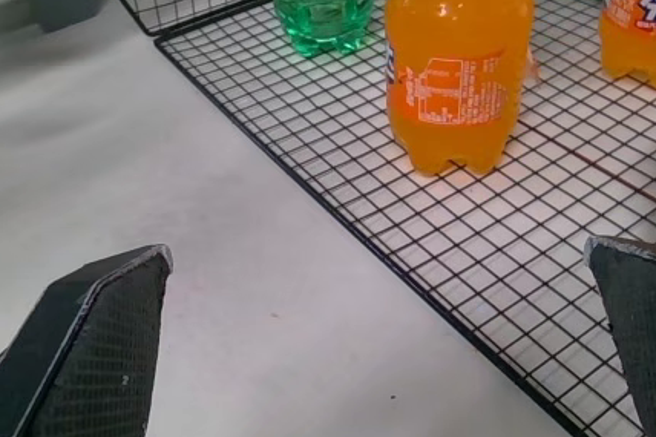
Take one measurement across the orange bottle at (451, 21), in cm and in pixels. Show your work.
True span ≈ 6.5 cm
Endpoints: (384, 18), (533, 25)
Span in pixels = sqrt((533 - 384)^2 + (25 - 18)^2) = 149 px
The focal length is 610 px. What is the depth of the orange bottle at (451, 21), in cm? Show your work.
Depth = focal length * true span / span in pixels = 610 * 6.5 / 149 = 26.6 cm
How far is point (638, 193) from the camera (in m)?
0.280
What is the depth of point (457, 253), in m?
0.261
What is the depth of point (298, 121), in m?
0.344
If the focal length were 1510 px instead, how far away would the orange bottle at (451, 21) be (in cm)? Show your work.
Depth = focal length * true span / span in pixels = 1510 * 6.5 / 149 = 65.9 cm
